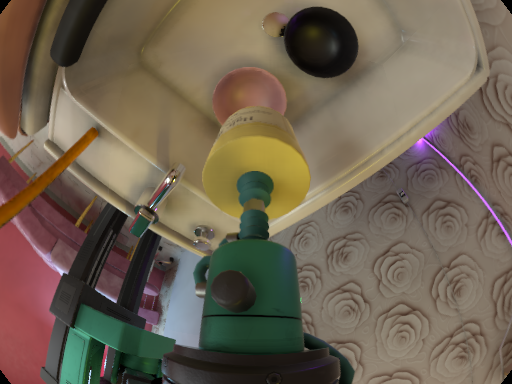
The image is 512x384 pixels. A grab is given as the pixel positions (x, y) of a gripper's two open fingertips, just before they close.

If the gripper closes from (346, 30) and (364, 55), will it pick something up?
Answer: No

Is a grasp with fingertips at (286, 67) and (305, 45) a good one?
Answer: Yes

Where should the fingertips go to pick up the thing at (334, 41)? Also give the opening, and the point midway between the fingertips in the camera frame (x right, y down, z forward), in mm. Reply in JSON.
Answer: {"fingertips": [[321, 56], [343, 82]], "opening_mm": 59, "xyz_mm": [127, -201, 245]}

